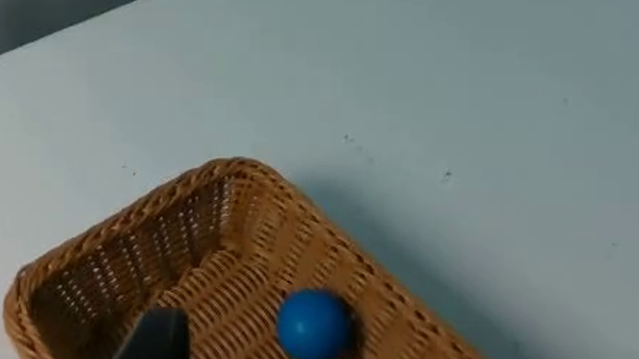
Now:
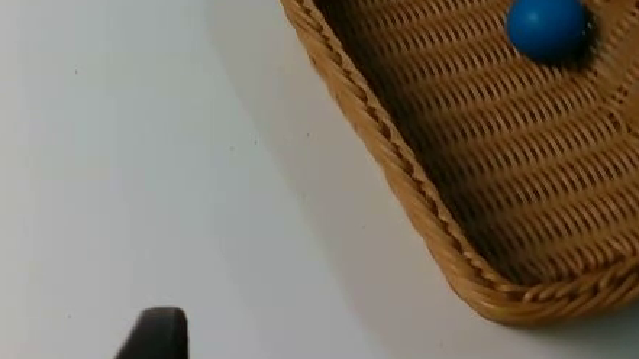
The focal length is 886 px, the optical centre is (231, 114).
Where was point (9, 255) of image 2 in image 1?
out of view
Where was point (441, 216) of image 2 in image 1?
out of view
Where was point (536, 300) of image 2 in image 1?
out of view
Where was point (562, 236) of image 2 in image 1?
out of view
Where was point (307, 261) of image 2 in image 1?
out of view
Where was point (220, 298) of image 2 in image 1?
out of view
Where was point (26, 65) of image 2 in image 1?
out of view
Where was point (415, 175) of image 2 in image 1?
out of view
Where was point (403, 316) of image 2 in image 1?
out of view
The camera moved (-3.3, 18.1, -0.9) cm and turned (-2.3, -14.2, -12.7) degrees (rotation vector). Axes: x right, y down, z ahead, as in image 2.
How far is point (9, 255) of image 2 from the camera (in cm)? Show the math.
Match in image 1: out of view, so can't triangulate
Estimated depth: about 44.9 cm
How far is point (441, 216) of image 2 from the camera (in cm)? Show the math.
Match in image 1: out of view, so can't triangulate
Estimated depth: about 39.6 cm
